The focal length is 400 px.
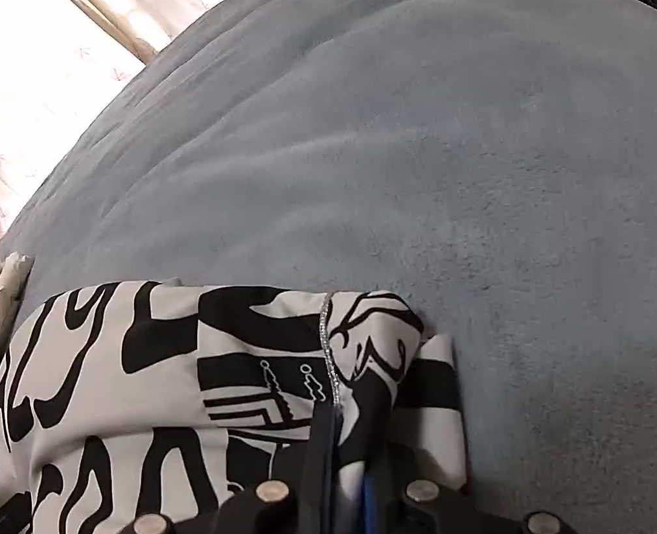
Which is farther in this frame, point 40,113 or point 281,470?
point 40,113

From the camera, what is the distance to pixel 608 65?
0.450ft

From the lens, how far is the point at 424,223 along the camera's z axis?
145 mm

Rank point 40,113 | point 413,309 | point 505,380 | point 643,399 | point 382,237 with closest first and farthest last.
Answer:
1. point 643,399
2. point 505,380
3. point 413,309
4. point 382,237
5. point 40,113

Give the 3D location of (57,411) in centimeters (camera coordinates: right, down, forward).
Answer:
(-13.9, 6.8, 15.6)

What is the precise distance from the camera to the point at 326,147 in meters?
0.21

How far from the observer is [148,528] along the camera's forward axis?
0.06 m

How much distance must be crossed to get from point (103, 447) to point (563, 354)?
18.6 centimetres

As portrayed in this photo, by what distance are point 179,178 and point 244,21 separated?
0.39 metres

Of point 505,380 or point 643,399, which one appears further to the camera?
point 505,380

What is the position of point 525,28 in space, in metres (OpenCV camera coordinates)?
(0.114, -0.146, 0.182)

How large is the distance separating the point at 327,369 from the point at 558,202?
0.10m

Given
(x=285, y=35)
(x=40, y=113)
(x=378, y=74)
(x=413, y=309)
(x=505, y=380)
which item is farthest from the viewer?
(x=40, y=113)

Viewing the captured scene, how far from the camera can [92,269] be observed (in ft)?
1.04

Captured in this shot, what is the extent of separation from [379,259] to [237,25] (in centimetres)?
57.2

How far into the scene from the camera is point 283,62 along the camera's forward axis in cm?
32.6

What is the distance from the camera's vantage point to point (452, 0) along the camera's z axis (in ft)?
0.80

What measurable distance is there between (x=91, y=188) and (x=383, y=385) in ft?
1.76

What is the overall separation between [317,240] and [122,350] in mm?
100

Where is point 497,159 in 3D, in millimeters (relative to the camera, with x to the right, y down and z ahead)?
(66, -44, 143)

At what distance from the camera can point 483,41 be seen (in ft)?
0.64

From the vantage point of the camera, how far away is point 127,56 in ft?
2.99

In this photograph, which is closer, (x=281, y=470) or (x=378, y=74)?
(x=281, y=470)
